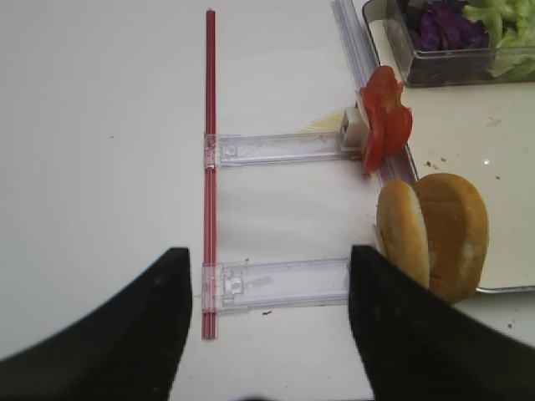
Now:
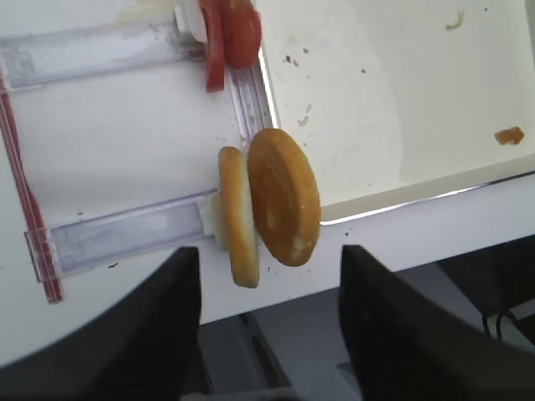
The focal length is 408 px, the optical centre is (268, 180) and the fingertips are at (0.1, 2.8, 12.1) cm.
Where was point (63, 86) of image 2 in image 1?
[255, 168]
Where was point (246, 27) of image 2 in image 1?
[400, 119]
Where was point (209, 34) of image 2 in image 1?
[372, 122]
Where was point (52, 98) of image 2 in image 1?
[245, 175]
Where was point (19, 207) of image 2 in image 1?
[202, 245]
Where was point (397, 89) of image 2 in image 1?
out of view
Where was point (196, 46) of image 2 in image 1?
[355, 147]
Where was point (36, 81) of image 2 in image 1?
[237, 163]
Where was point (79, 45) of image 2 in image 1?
[271, 145]
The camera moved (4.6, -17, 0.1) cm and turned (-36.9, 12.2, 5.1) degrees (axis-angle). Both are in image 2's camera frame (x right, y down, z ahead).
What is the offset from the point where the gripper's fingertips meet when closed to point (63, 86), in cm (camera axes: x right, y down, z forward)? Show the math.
In image 1: (255, 168)
Lens distortion: small
Without the rotation = (255, 168) rotated by (36.9, -12.2, -5.1) degrees = (130, -146)
Parallax in y = -146 − 86 = -232 px
Pixels from centre = -146 − 180 = -326 px
Depth = (focal length × move down − pixels from centre × move ahead) ÷ parallax = (408 × (-17) − (-326) × 0.1) ÷ (-232) = (-6936 − (-32.6)) ÷ (-232) = -6903.4 ÷ (-232) = 29.8 cm
Right of the camera ≈ -14.8 cm
Down from the camera ≈ -6.8 cm
From the fingertips = (right, down, depth) − fingertips = (-14.8, -6.8, 29.8) − (0.1, 2.8, 12.1) = (-14.9, -9.6, 17.7) cm
Between the fingers? no
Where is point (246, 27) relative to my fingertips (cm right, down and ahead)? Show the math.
In image 1: (400, 119)
Lens distortion: small
Without the rotation = (400, 119) rotated by (36.9, -12.2, -5.1) degrees = (317, -233)
Parallax in y = -233 − 27 = -260 px
Pixels from centre = -233 − 180 = -413 px
Depth = (focal length × move down − pixels from centre × move ahead) ÷ parallax = (408 × (-17) − (-413) × 0.1) ÷ (-260) = (-6936 − (-41.3)) ÷ (-260) = -6894.7 ÷ (-260) = 26.5 cm
Right of the camera = (x − centre x) × depth ÷ focal length = (246 − 268) × 26.5 ÷ 408 = -1.4 cm
Down from the camera = (y − centre y) × depth ÷ focal length = (27 − 180) × 26.5 ÷ 408 = -9.9 cm
From the fingertips = (right, down, depth) − fingertips = (-1.4, -9.9, 26.5) − (0.1, 2.8, 12.1) = (-1.5, -12.7, 14.4) cm
Between the fingers? no
